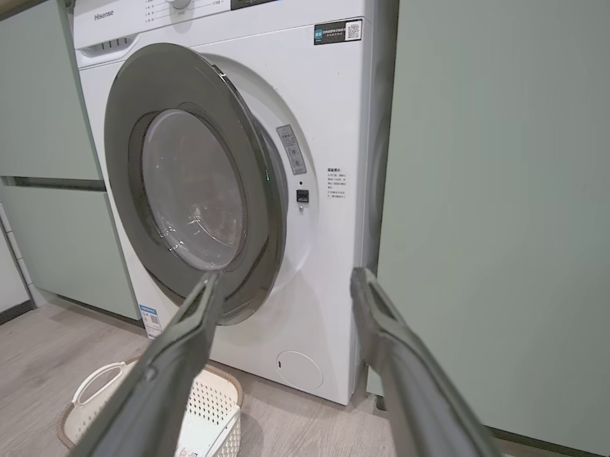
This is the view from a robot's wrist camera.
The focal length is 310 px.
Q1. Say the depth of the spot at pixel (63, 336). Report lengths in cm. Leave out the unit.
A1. 93.9

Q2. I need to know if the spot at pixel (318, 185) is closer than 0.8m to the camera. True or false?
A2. true

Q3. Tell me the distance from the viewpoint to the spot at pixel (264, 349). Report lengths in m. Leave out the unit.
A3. 0.700

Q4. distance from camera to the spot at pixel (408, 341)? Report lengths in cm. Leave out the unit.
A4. 7.5

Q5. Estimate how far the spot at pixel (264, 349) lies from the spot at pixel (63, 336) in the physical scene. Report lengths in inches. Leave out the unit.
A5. 29.1

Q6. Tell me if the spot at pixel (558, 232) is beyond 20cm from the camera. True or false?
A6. true

